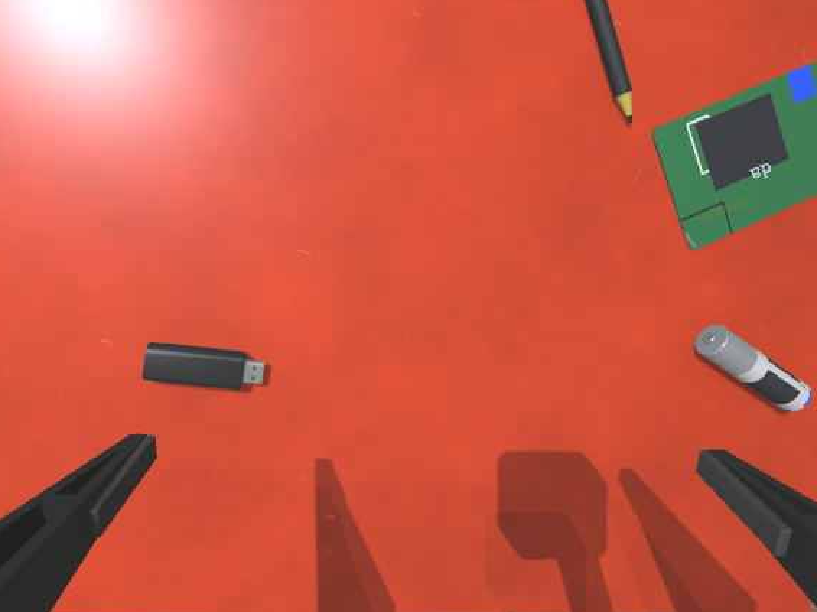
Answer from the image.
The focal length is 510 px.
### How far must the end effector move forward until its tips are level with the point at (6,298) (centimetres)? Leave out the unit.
8

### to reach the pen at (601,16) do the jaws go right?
yes

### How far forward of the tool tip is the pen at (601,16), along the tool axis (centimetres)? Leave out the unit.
13

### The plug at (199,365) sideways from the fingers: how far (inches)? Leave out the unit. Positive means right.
-3

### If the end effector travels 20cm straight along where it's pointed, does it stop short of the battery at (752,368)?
no

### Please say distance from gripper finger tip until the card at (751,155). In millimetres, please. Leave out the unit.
208

